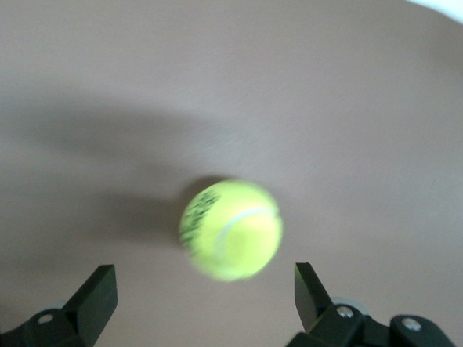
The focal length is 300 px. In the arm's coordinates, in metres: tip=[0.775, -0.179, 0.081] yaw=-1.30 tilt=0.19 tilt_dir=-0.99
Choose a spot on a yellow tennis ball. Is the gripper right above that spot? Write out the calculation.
Yellow tennis ball: at (232, 229)
Spot straight below the gripper: (201, 256)
Error right in the image ~ 0.018 m
Error up in the image ~ 0.017 m
Image right, in the arm's axes = (cos(yaw), sin(yaw)) = (cos(-1.30), sin(-1.30)) = (0.267, -0.964)
Image up, in the arm's axes = (-sin(yaw), cos(yaw)) = (0.964, 0.267)
Move = error right * image right + error up * image up = 0.018 * (0.267, -0.964) + 0.017 * (0.964, 0.267) = (0.021, -0.013) m
New position = tip + move = (0.775, -0.179) + (0.021, -0.013) = (0.796, -0.192) m
Length of the move = sqrt(0.021**2 + (-0.013)**2) = 0.025 m
Lined up (within 0.02 m)? 0.025 >= 0.02, so no
